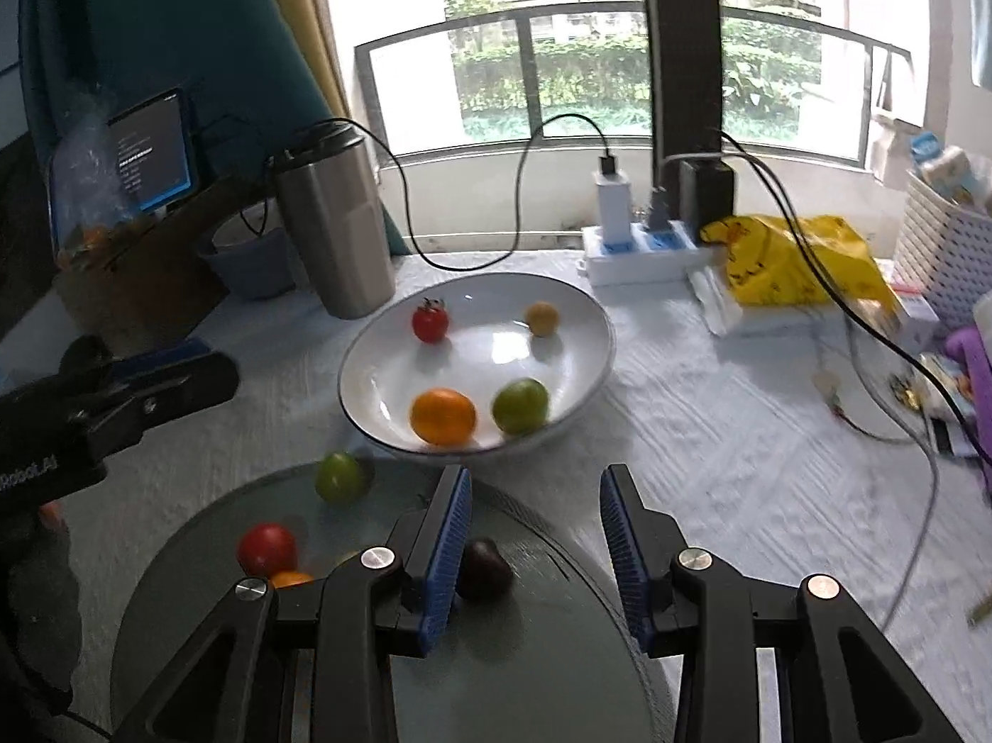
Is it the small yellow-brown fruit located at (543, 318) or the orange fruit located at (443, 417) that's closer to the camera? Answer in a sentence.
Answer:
Checking the small yellow-brown fruit located at (543, 318) against the orange fruit located at (443, 417), the one with less depth is the orange fruit.
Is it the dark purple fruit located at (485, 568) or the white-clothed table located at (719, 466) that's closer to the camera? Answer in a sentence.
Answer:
Checking the dark purple fruit located at (485, 568) against the white-clothed table located at (719, 466), the one with less depth is the dark purple fruit.
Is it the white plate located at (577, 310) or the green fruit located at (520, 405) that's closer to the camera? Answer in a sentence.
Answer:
Checking the white plate located at (577, 310) against the green fruit located at (520, 405), the one with less depth is the green fruit.
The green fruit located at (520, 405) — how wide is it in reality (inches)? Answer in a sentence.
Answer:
For the green fruit located at (520, 405), the width is 1.3 in.
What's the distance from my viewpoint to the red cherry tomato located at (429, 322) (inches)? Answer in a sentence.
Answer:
From where the picture was taken, the red cherry tomato located at (429, 322) is about 12.0 in away.
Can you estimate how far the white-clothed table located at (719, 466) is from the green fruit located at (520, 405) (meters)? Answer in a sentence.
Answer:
The green fruit located at (520, 405) and the white-clothed table located at (719, 466) are 0.111 m apart.
